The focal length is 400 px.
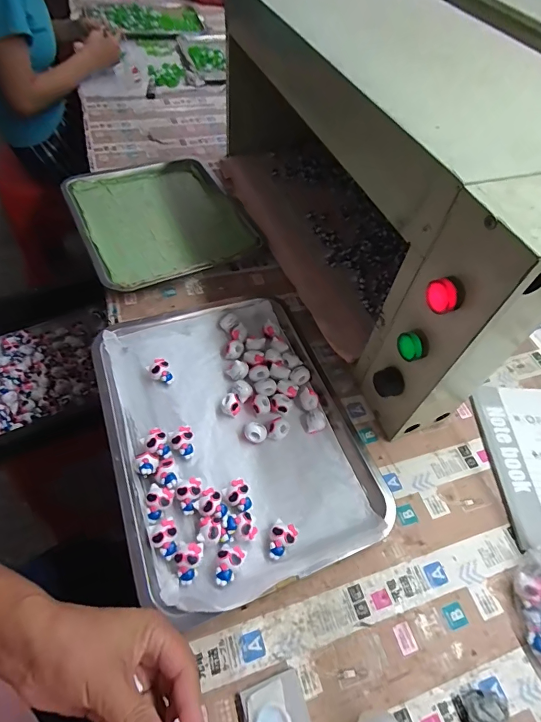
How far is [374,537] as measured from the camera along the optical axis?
0.382 meters

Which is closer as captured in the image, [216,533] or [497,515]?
[216,533]

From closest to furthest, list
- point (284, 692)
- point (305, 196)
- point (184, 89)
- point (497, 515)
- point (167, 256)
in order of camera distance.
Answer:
point (284, 692) → point (497, 515) → point (167, 256) → point (305, 196) → point (184, 89)

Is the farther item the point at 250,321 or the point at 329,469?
the point at 250,321

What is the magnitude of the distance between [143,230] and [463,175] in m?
0.516

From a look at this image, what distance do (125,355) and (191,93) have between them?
0.869 m

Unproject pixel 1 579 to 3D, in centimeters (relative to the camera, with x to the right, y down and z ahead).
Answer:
(-19.5, 15.9, 28.8)

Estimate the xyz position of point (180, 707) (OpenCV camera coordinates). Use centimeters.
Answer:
(-5.8, 22.3, 25.5)

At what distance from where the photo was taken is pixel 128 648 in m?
0.267

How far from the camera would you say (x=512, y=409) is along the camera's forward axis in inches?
19.70

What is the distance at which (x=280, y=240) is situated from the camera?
0.677 m

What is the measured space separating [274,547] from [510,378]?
15.51 inches

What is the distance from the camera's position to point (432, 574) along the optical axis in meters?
0.393

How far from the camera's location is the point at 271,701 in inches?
12.45

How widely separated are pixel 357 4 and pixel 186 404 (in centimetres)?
74.6

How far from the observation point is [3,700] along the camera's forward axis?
347 millimetres

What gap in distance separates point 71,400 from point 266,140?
0.638 metres

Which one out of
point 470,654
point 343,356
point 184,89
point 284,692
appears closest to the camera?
point 284,692

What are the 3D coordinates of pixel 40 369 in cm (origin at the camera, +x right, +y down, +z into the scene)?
(-42.4, 1.5, 72.9)

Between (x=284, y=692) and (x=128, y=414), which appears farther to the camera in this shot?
(x=128, y=414)

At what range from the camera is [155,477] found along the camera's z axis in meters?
0.402

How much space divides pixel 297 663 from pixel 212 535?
12.8 centimetres

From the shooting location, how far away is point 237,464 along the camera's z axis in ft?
1.424
